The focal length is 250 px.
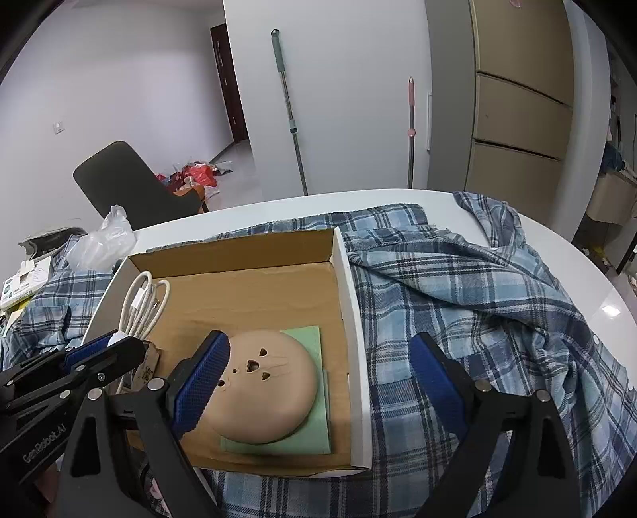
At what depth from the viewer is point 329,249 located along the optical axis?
226mm

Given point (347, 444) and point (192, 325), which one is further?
point (192, 325)

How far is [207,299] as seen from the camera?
217 mm

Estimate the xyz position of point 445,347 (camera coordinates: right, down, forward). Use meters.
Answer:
(0.092, 0.058, 0.151)

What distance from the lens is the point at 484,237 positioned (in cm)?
25.0

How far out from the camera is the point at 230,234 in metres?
0.299

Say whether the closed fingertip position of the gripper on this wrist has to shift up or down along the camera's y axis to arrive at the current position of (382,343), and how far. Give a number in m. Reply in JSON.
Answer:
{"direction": "down", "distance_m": 0.021}

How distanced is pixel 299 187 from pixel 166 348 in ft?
4.126

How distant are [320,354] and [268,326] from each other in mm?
52

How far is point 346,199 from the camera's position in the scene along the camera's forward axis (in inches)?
13.26

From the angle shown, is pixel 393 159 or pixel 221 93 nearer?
pixel 393 159

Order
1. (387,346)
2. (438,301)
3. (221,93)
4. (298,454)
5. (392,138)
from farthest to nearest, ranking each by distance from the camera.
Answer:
(221,93), (392,138), (438,301), (387,346), (298,454)

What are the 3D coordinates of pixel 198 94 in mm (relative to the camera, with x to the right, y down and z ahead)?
(-1585, -2304, 2394)

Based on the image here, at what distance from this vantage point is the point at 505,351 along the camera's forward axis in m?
0.144

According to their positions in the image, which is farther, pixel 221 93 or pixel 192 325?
pixel 221 93

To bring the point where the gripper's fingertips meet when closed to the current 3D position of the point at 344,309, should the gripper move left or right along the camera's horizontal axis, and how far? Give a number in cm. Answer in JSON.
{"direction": "right", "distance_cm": 1.9}

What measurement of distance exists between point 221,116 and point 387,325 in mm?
4086

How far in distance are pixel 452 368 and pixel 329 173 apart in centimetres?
129.7

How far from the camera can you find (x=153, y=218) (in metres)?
0.811

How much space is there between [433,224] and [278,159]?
3.708ft

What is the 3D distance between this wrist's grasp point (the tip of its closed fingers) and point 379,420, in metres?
0.075

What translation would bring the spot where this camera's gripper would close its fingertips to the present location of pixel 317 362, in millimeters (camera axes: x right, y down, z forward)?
(-1, 30, 29)

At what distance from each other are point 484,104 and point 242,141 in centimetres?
388.6

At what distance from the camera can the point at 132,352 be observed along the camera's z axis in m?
0.110

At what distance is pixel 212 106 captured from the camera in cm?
279.9

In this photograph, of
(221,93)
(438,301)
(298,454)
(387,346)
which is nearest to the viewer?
(298,454)

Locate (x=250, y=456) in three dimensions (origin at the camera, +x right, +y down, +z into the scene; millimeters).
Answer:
(-43, 123, 118)
